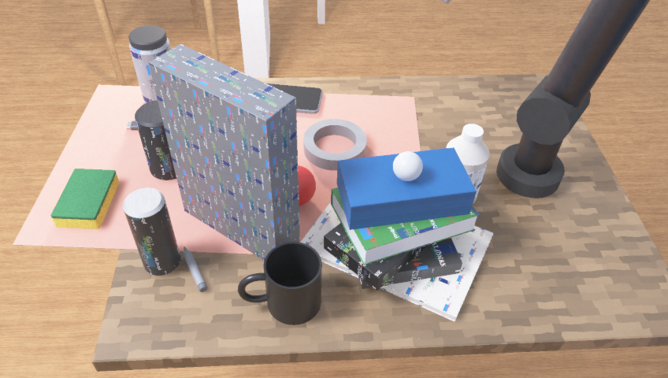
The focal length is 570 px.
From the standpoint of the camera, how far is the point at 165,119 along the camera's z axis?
764 mm

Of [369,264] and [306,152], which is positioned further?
[306,152]

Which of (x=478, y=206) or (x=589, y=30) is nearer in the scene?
(x=589, y=30)

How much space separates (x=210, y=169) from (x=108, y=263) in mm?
1067

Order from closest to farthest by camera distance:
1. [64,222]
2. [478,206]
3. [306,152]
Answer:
[64,222], [478,206], [306,152]

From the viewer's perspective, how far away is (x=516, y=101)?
113.0cm

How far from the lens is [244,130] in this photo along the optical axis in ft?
2.188

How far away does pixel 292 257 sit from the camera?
77.7 cm

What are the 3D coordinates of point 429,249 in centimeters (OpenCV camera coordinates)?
(13.7, 8.6, 81.4)

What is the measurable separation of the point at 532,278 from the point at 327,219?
1.037ft

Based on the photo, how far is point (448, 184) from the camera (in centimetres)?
75.2

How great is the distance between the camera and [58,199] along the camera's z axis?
0.875 m

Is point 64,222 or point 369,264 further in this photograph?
point 64,222

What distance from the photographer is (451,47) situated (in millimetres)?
2556

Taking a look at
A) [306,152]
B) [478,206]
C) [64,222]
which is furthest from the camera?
[306,152]

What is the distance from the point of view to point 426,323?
2.541ft

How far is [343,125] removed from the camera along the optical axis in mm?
1024

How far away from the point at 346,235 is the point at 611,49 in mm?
431

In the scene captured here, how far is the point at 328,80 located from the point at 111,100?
42.5 cm

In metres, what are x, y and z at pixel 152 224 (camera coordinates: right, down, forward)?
(-0.235, 0.045, 0.734)

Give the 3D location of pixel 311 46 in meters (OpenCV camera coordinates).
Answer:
(-0.100, -0.633, 2.530)

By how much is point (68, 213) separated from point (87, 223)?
1.20 inches

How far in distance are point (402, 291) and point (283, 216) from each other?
0.198 m
